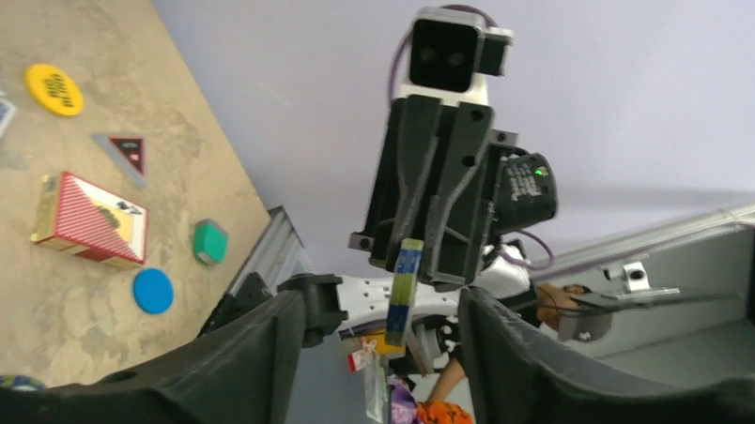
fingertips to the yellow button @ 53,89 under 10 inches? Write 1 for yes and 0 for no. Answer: 0
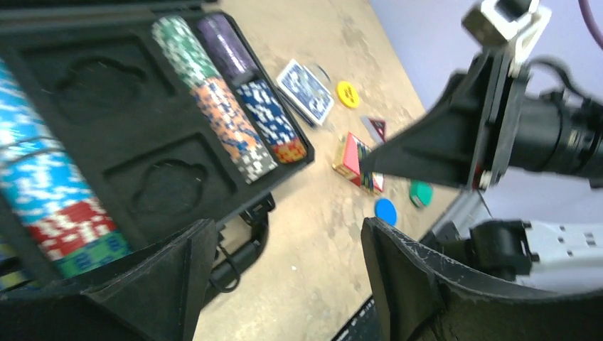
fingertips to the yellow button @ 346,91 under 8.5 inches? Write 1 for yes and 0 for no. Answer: 0
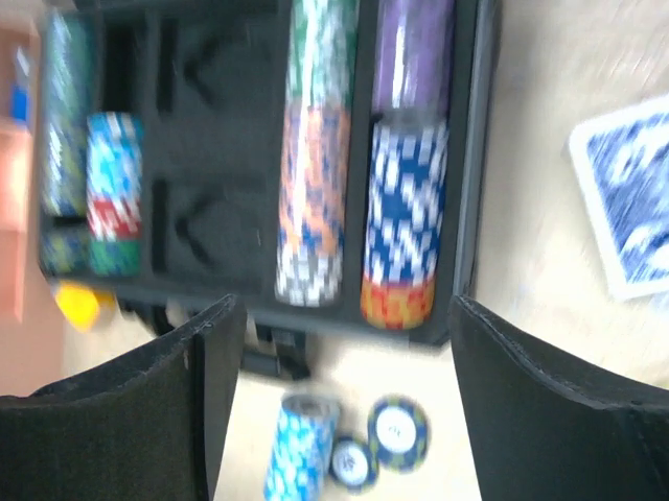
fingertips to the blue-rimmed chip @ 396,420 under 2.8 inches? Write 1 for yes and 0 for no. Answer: 0
